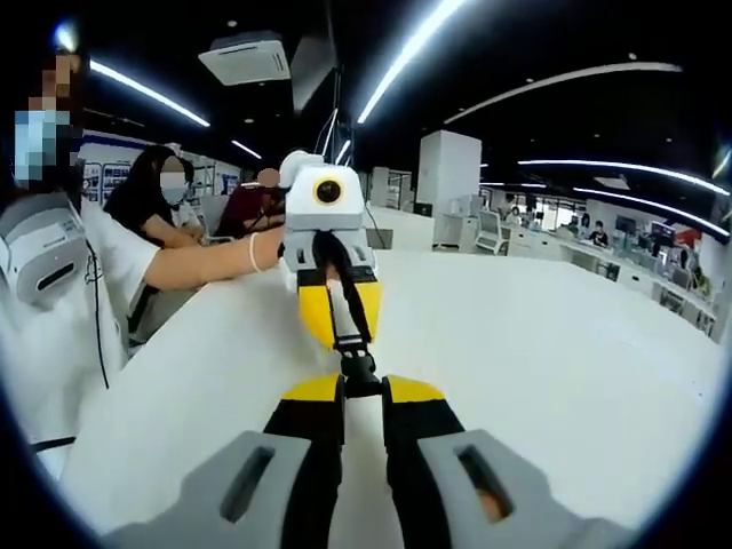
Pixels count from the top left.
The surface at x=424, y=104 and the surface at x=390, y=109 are 73.8 cm apart.
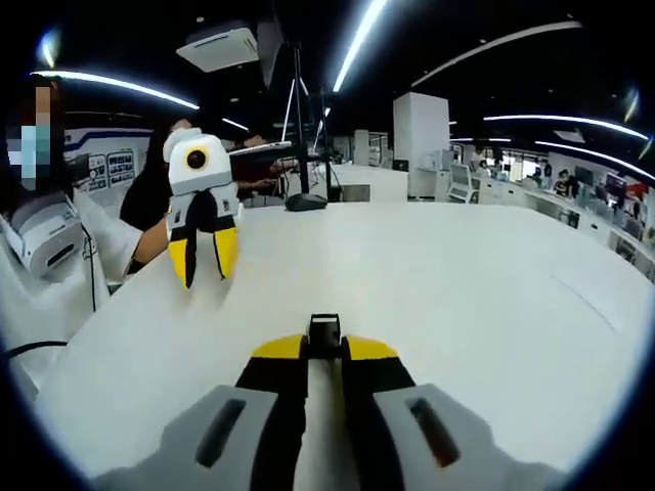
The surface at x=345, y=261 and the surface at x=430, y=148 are 475.7 cm apart.
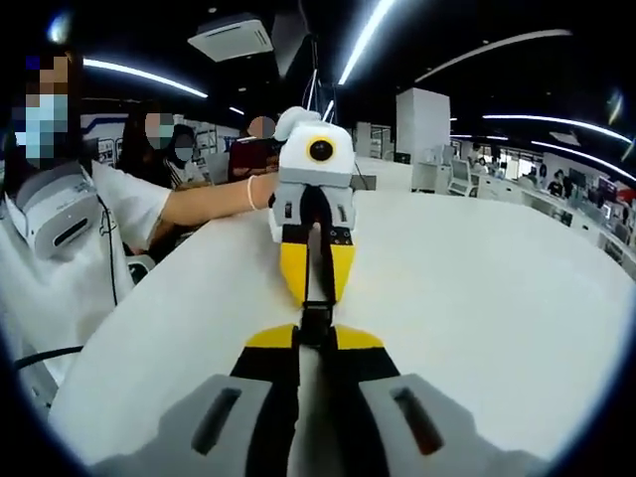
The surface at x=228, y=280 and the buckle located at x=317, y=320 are 10.7 cm apart.
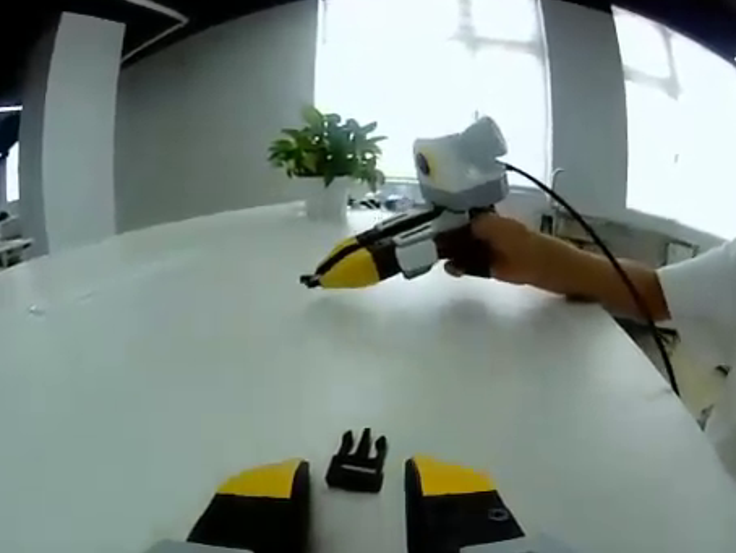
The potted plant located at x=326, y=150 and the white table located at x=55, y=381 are 96.1 cm apart.
